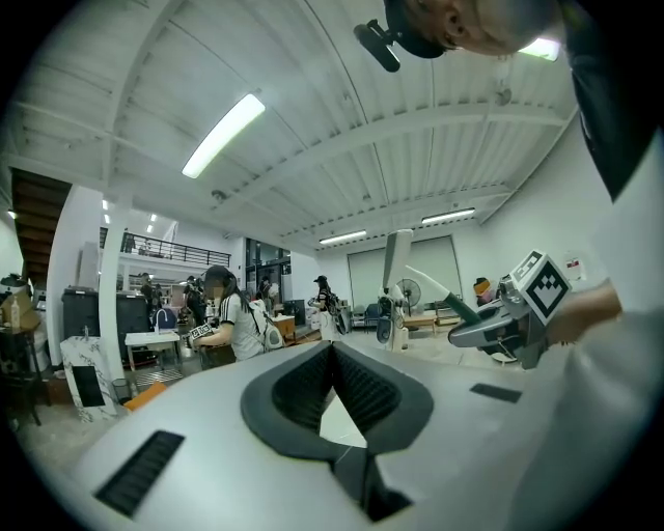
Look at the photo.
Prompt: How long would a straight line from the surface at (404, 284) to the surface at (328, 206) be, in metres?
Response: 3.153m

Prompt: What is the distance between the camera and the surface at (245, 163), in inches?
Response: 65.0in

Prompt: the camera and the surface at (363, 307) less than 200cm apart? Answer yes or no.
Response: No

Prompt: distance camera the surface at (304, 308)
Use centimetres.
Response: 536.1cm

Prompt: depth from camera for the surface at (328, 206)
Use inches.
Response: 118.0in

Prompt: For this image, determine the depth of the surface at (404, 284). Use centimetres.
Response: 440.5cm

